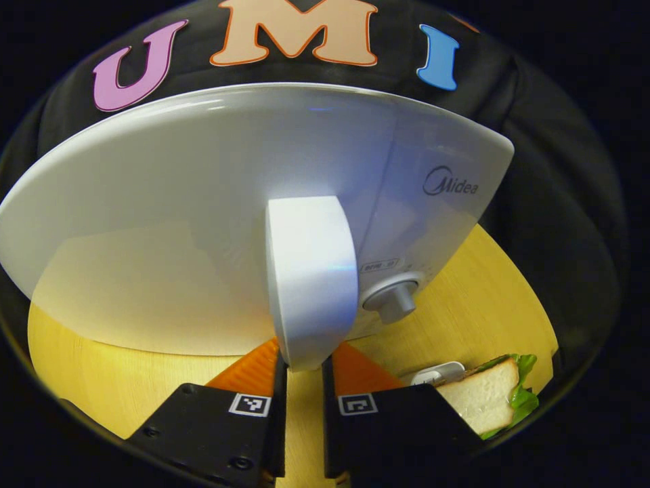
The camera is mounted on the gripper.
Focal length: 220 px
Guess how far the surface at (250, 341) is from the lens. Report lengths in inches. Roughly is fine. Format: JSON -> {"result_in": 6}
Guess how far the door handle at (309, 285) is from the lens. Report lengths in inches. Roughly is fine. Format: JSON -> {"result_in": 2}
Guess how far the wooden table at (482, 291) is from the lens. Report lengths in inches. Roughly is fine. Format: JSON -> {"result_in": 11}
